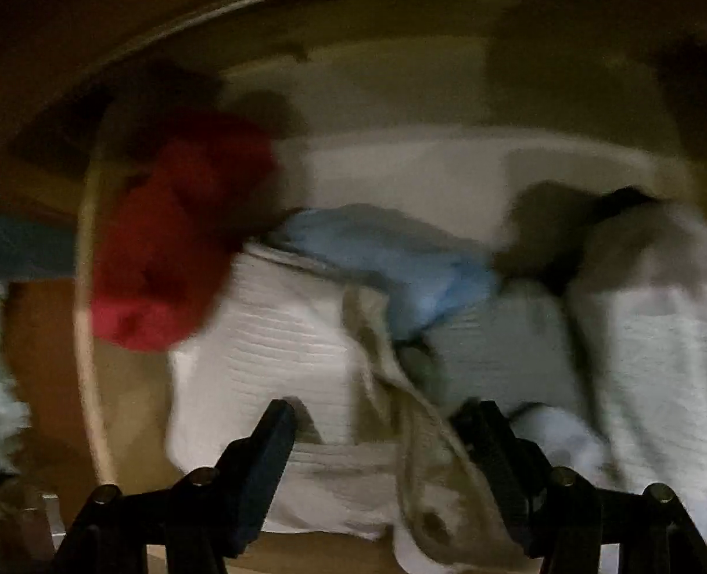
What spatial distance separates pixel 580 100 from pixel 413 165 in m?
0.107

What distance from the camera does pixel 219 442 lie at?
121mm

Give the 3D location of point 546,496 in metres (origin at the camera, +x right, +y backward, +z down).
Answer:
(0.042, -0.060, 0.046)

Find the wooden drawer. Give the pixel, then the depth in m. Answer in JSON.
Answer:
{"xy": [330, 565], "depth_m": 0.115}

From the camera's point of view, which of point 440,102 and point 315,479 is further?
point 440,102

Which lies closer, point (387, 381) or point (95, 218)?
point (387, 381)

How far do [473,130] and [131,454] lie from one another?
9.60 inches

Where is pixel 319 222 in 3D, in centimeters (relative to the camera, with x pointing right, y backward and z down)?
(-1.4, -14.5, -2.7)

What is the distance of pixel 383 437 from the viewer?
0.103m

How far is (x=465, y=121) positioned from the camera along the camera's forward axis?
165mm

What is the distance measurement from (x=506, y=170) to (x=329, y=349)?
12.4 centimetres

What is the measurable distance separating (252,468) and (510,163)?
17.0cm

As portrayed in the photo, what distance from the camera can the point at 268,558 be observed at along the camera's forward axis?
0.118 metres

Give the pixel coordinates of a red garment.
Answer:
(173, 257)

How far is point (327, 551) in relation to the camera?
0.123 m

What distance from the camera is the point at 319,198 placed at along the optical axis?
0.590ft

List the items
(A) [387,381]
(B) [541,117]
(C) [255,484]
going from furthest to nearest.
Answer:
(B) [541,117] → (A) [387,381] → (C) [255,484]

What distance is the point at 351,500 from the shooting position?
103mm

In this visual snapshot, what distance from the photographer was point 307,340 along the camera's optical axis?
0.372 feet

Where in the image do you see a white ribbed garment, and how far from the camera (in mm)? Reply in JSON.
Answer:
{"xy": [271, 350], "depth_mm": 117}
